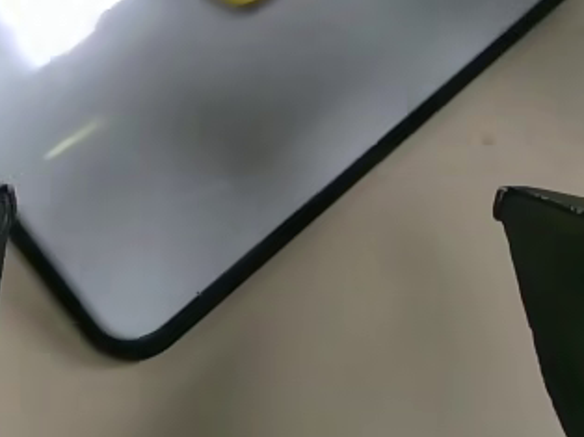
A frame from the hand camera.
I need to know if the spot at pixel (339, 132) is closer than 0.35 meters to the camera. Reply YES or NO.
YES.
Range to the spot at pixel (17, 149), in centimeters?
15.0 centimeters.
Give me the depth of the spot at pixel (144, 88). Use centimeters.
16.3 centimeters.
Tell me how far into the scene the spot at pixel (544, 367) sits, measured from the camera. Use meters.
0.100 meters.
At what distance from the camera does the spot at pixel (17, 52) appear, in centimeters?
15.0 centimeters.
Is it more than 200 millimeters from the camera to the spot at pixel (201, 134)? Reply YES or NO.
NO.
